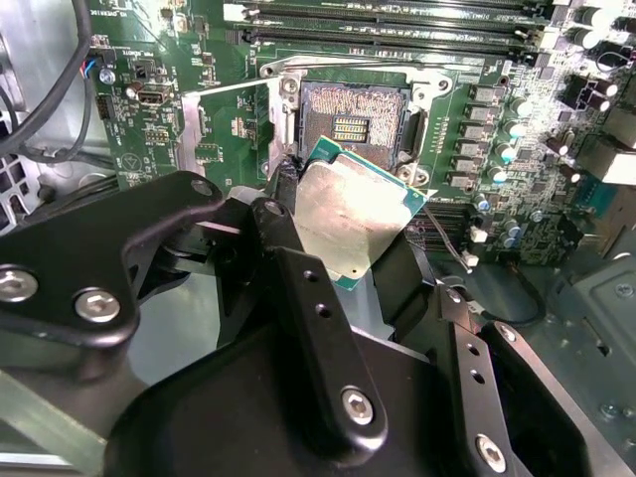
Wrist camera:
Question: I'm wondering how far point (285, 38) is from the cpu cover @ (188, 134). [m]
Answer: 0.079 m

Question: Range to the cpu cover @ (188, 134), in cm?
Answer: 22.9 cm

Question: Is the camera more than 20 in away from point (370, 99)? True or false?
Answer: False

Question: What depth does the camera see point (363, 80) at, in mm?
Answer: 209 mm

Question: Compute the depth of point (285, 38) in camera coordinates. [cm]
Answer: 19.7 cm

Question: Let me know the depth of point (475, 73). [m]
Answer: 0.207 m

